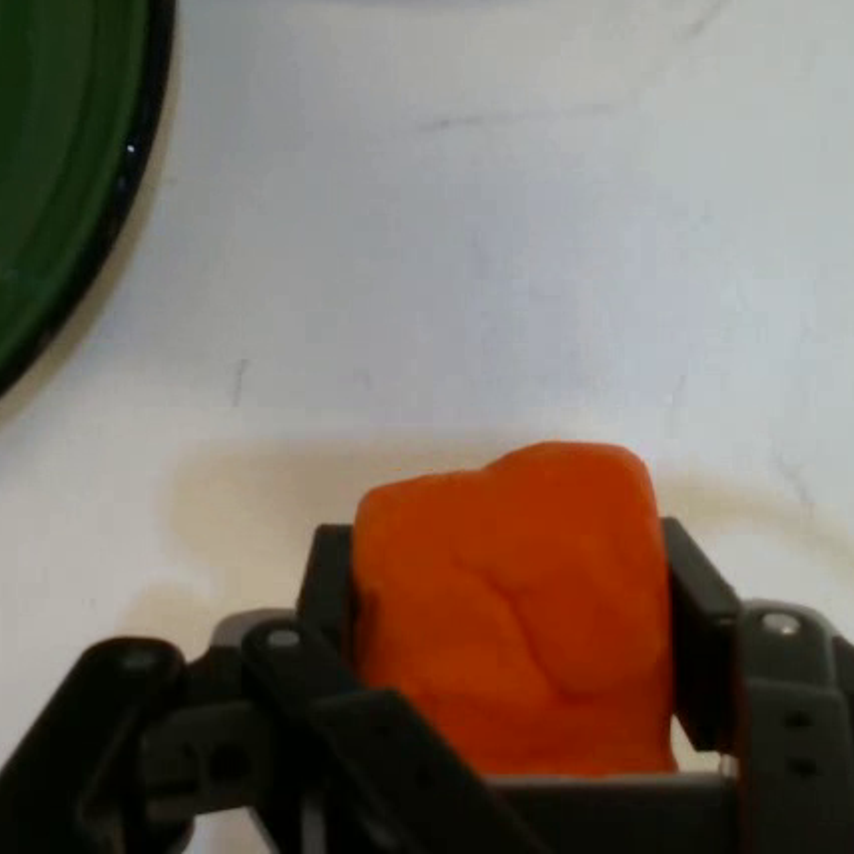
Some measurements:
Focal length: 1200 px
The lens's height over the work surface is 259 millimeters.
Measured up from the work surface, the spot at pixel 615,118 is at 0 millimeters.
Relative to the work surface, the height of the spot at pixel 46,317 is 26 millimeters.
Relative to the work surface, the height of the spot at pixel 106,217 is 28 millimeters.
